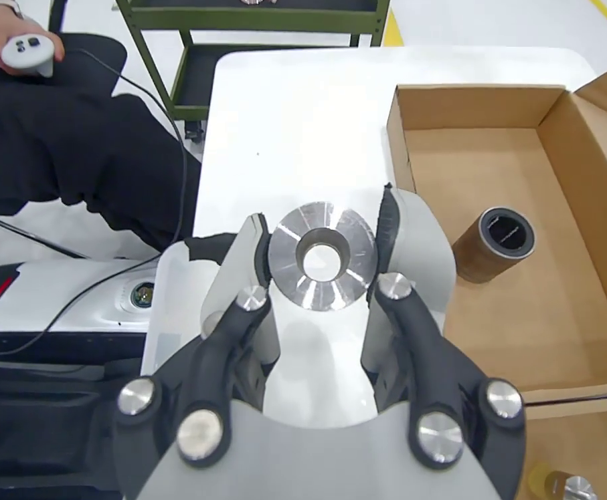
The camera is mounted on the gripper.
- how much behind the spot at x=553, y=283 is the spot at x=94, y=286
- approx. 285mm
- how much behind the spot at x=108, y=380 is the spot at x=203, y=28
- approx. 119mm
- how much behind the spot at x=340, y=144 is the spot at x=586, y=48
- approx. 810mm
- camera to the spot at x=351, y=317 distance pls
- approx. 310mm
